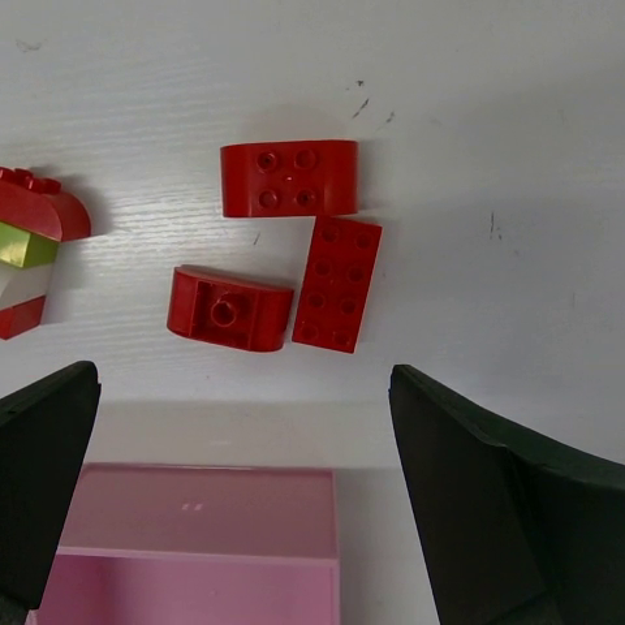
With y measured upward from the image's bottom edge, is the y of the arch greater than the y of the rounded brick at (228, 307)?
yes
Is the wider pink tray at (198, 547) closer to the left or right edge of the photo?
left
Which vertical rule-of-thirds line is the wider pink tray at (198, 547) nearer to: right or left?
left
